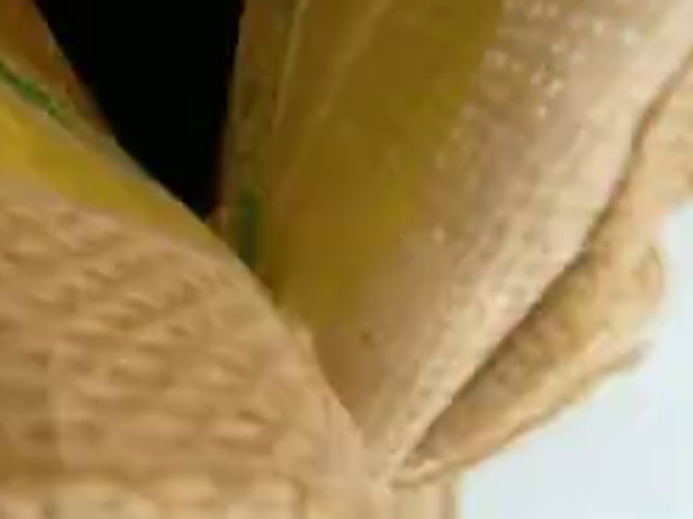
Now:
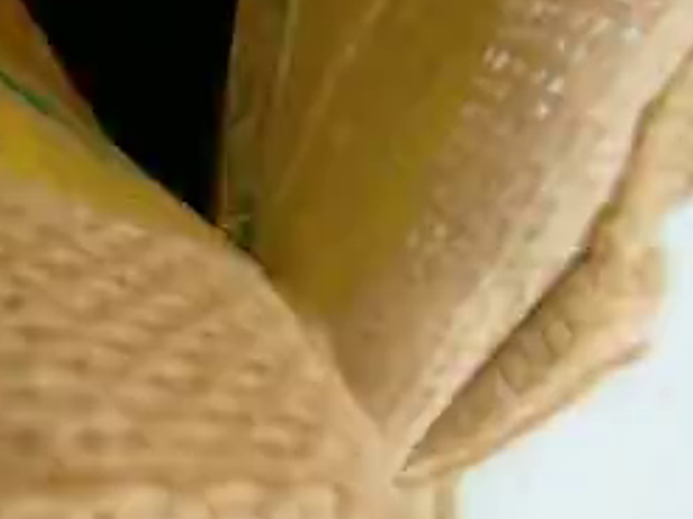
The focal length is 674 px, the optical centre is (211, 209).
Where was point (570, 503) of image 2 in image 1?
out of view
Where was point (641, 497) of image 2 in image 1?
out of view
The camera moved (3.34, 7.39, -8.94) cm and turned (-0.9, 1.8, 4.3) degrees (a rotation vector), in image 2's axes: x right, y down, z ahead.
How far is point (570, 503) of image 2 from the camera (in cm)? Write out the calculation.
In image 1: out of view, so can't triangulate
Estimated depth ~ 92.1 cm
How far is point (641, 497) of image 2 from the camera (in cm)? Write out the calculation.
In image 1: out of view, so can't triangulate
Estimated depth ~ 92.6 cm
